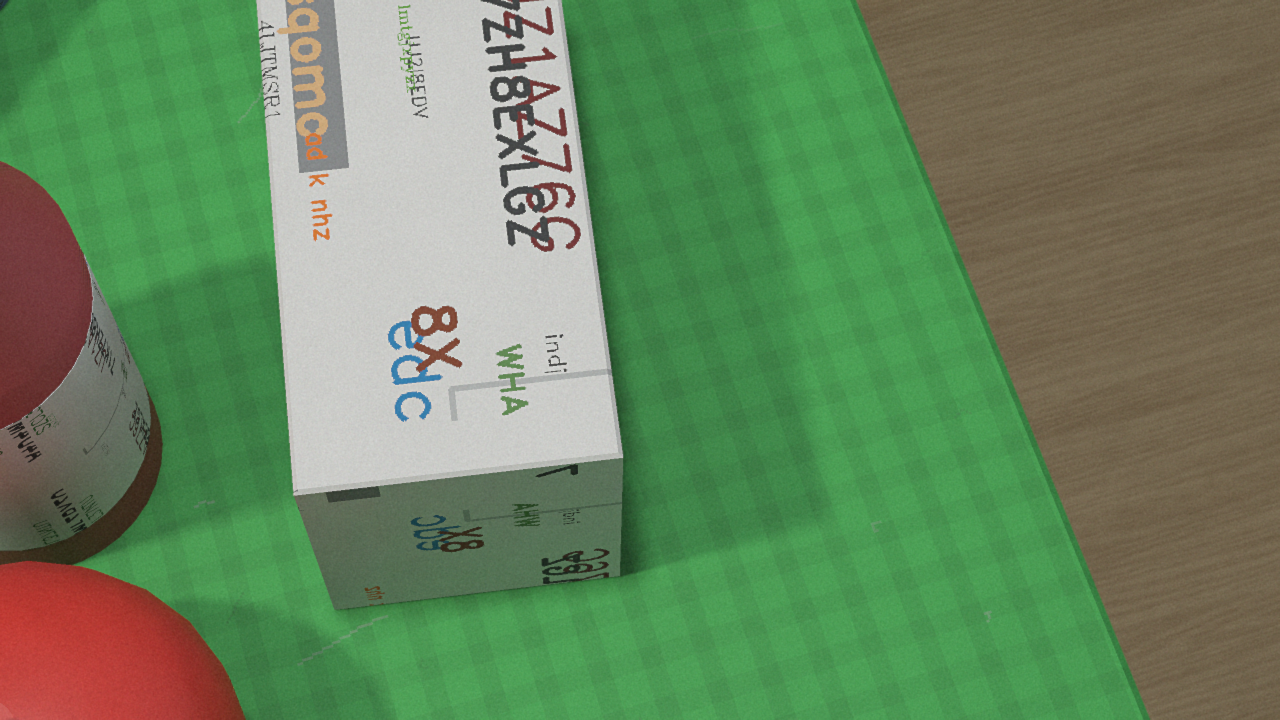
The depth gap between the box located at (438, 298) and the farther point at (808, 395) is 71 mm.
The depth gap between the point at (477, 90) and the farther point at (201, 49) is 84 mm.
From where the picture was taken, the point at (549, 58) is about 449 mm away.
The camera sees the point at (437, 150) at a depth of 441 mm.
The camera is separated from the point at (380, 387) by 421 mm.
